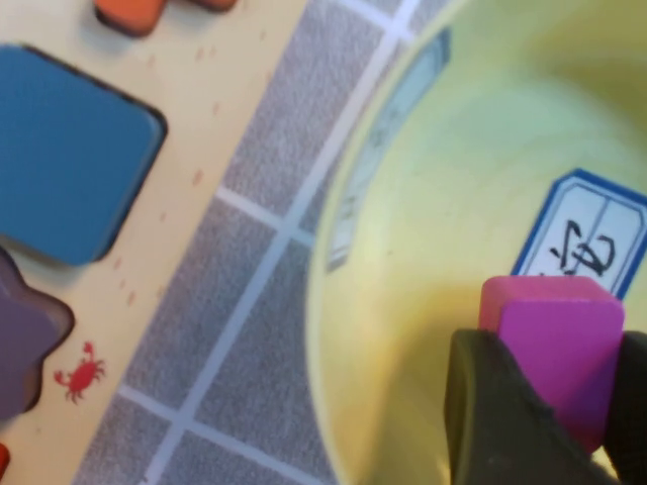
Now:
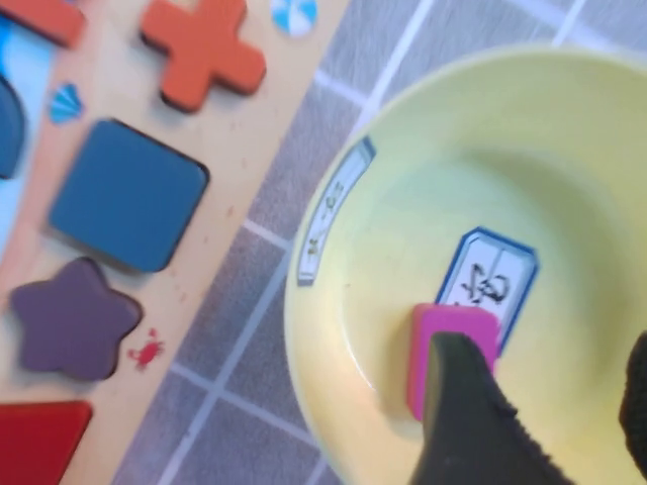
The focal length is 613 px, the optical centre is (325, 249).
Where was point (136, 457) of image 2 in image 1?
out of view
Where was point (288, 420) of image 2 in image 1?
[282, 459]
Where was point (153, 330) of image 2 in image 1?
[89, 345]
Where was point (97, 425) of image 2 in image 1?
[17, 474]
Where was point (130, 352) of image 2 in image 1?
[58, 375]
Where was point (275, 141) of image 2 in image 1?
[261, 78]
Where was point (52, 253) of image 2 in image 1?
out of view
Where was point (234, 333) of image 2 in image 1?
[206, 344]
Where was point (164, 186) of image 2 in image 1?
[101, 139]
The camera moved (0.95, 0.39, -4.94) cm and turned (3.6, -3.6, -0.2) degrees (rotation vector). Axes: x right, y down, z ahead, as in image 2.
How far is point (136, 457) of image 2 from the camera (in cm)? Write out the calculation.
Same point in image 1: out of view, so can't triangulate
Depth by eye ≈ 18.3 cm
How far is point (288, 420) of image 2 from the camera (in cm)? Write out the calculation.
Same point in image 1: (282, 459)
Lens distortion: small
Without the rotation = (282, 459) rotated by (-3.6, 3.6, 0.2) degrees = (319, 502)
Parallax in y = 502 - 420 = 82 px
Pixels from centre = 502 - 249 = 253 px
Depth = (focal length × move down - pixels from centre × move ahead) / parallax = (613 × 0.39 - 253 × (-4.94)) / 82 = (239.07 - (-1249.82)) / 82 = 1488.89 / 82 = 18.2 cm
